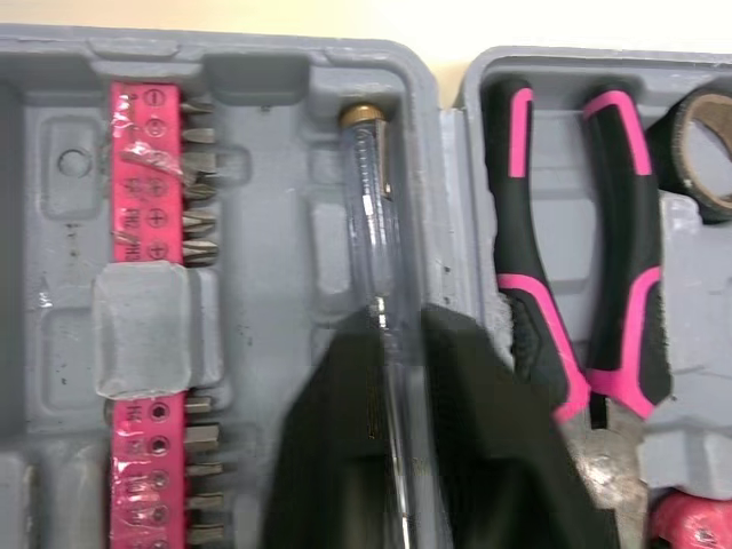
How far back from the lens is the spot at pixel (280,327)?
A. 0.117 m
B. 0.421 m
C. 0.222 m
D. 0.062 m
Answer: A
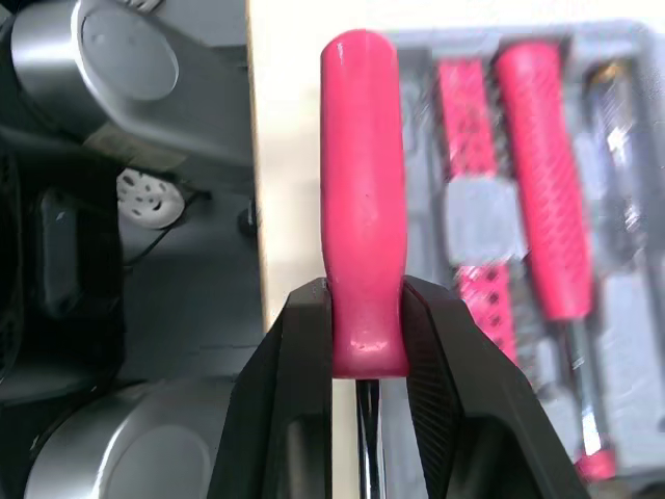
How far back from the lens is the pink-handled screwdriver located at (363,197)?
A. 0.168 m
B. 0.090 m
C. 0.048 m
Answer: B
